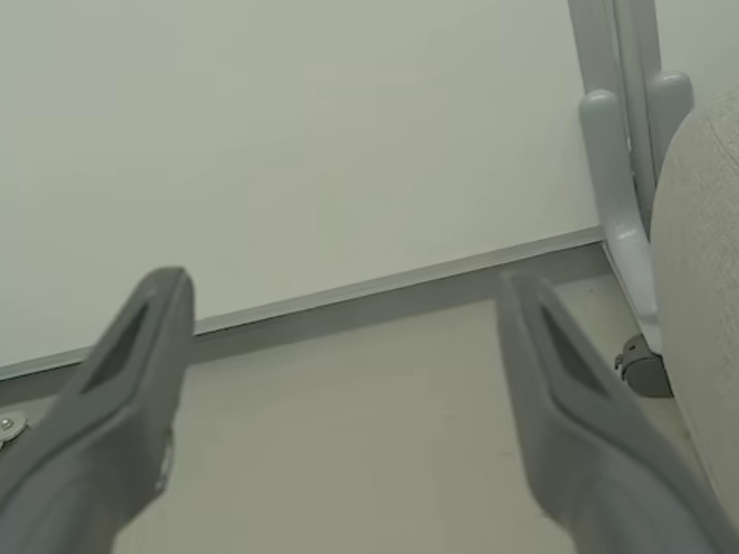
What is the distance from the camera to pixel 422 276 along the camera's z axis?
0.904m

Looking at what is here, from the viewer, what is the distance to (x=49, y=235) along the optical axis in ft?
2.907

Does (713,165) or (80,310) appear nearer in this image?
(713,165)

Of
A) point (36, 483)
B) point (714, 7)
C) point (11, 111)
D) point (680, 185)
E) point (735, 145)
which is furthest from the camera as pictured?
point (11, 111)

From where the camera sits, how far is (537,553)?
651mm

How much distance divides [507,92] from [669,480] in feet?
2.406

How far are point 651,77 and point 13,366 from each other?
2.810 ft

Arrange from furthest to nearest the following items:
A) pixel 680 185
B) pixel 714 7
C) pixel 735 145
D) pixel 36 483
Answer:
pixel 714 7, pixel 680 185, pixel 735 145, pixel 36 483

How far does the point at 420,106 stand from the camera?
78.6 centimetres

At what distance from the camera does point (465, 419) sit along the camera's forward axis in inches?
31.17

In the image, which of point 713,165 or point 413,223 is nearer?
point 713,165

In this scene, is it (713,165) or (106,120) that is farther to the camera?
(106,120)

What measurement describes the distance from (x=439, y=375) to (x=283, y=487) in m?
0.205

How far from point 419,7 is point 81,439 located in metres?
0.709

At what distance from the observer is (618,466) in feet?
0.267

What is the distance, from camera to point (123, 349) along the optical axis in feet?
0.305

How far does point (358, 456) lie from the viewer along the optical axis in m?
0.794

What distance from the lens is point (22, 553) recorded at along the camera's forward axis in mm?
67

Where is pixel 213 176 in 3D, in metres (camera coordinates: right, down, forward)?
(-0.174, -0.112, 0.835)

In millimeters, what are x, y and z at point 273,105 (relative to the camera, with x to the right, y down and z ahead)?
(-102, -180, 786)

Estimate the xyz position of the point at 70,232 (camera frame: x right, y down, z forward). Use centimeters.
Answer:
(-35.6, -5.2, 88.3)

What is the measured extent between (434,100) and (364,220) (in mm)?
160

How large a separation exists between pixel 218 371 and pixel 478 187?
16.19 inches
